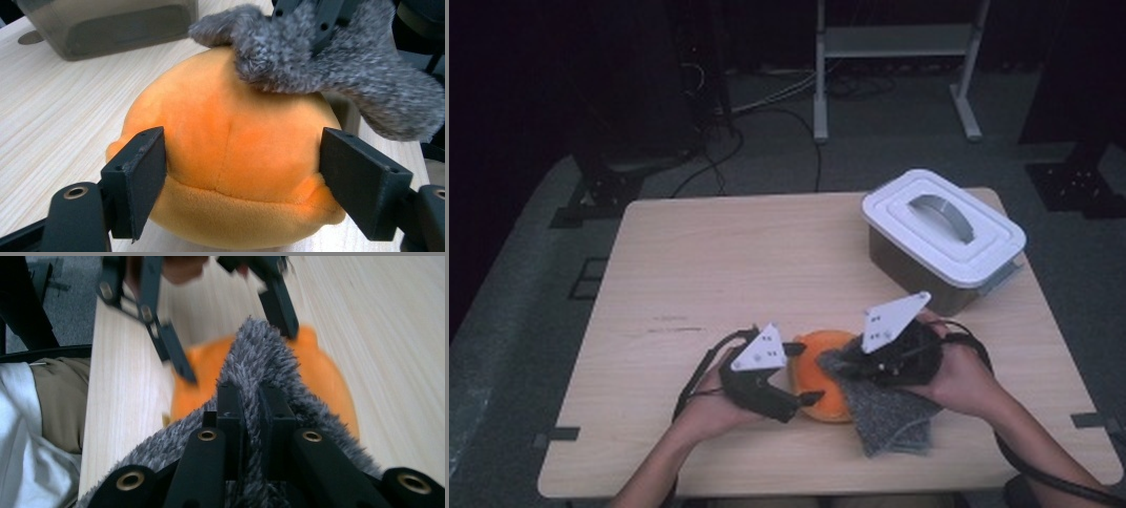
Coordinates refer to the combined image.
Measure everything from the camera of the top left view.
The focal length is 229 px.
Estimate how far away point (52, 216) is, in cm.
5.1
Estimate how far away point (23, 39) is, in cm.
35.2
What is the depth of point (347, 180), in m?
0.077
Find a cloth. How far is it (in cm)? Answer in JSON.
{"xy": [324, 58], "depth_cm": 10.2}
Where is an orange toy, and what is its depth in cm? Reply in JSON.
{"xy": [231, 157], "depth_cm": 8.4}
